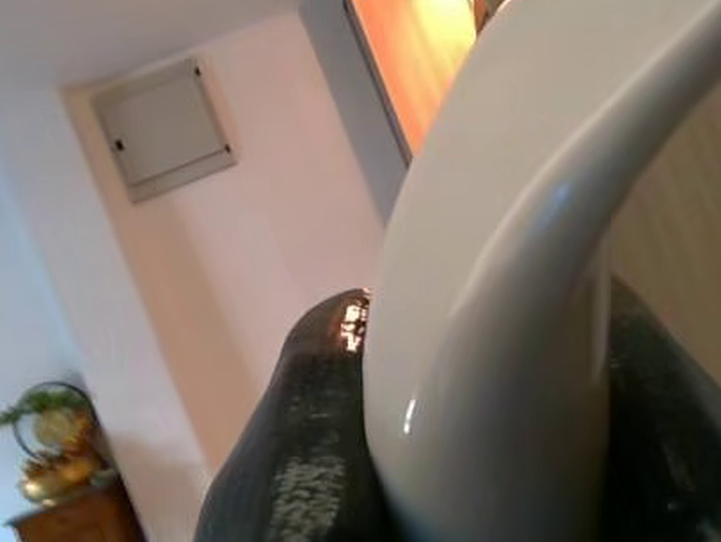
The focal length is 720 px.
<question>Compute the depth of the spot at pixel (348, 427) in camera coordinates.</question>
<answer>about 6.2 cm</answer>
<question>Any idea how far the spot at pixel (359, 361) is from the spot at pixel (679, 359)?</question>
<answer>about 3.0 cm</answer>
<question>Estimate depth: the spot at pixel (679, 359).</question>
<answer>about 6.7 cm</answer>
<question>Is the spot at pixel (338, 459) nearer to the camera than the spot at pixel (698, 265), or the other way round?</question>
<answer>the spot at pixel (338, 459)</answer>
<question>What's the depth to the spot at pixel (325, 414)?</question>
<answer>about 6.2 cm</answer>
